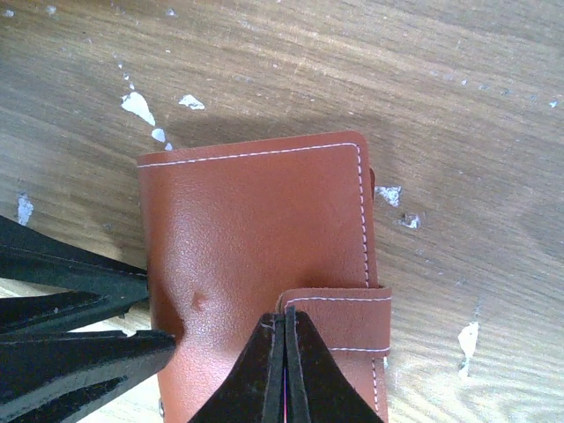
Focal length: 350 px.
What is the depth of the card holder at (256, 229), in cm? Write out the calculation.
Real size ~ 7.2 cm
Edge pixels: (150, 297), (376, 276)
Apparent size = sqrt((376 - 150)**2 + (297 - 276)**2) = 227 px
Distance = focal length * real size / apparent size = 350 * 7.2 / 227 = 11.1 cm
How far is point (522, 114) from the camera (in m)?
0.110
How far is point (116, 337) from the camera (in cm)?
9.1
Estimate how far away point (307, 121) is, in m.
0.115
